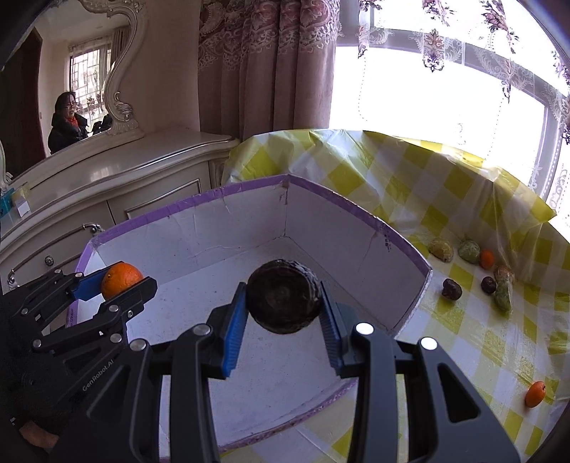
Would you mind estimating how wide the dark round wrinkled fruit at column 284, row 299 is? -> 3.8 cm
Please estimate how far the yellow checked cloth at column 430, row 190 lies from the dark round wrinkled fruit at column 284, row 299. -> 47.1 cm
